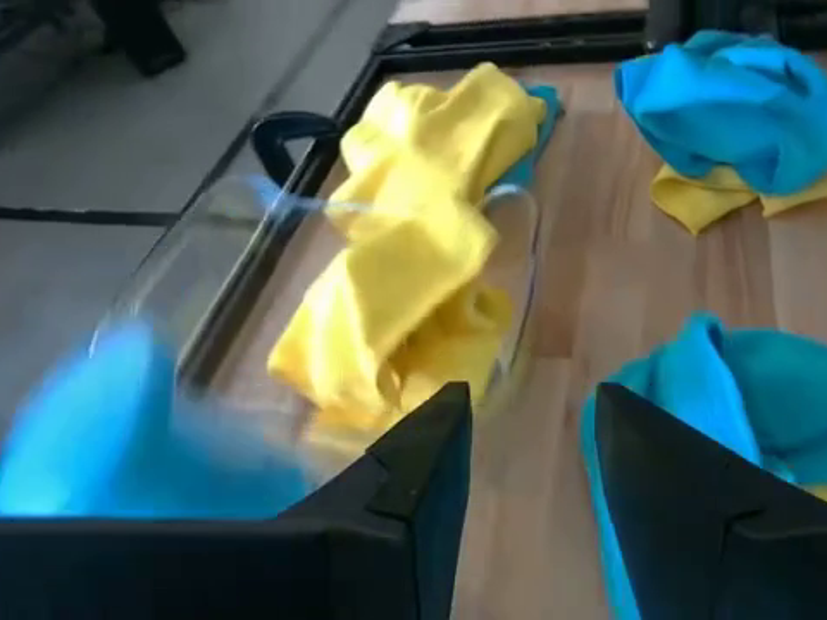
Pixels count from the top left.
How far should the end effector advance along its axis to be level with the teal towel seen at <731, 100>, in metres? Format: JSON -> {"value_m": 0.341}
How much reach is still needed along the approach axis to get level with the yellow towel seen at <703, 198>, in metres? Format: JSON -> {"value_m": 0.354}
Report the horizontal and vertical correction that brings the gripper in line with the teal towel seen at <731, 100>. Use metres. Format: JSON Use signs: + is right and up. -> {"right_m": 0.168, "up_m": 0.064}
